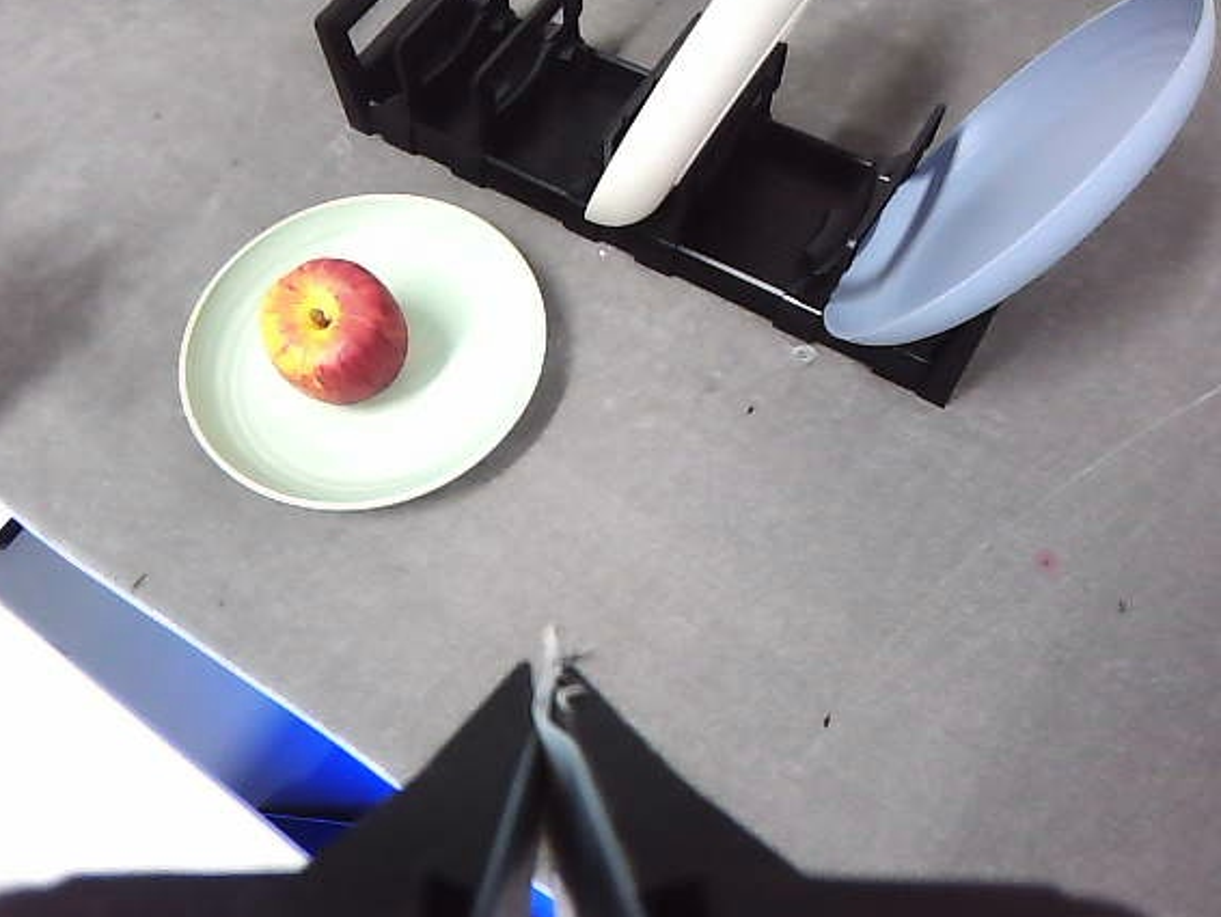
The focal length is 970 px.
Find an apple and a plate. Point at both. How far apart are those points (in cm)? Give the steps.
Apple: pixel (337, 331), depth ≈ 47.8 cm
Plate: pixel (473, 357), depth ≈ 54.1 cm
Offset in the image plane ≈ 6.2 cm
Depth offset = 54.1 − 47.8 = 6.3 cm
Distance = √(offset in the image plane² + depth offset²) = √(6.2² + 6.3²) = 8.8 cm
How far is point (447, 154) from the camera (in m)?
0.587
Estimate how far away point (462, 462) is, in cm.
50.3
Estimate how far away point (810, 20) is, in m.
0.626
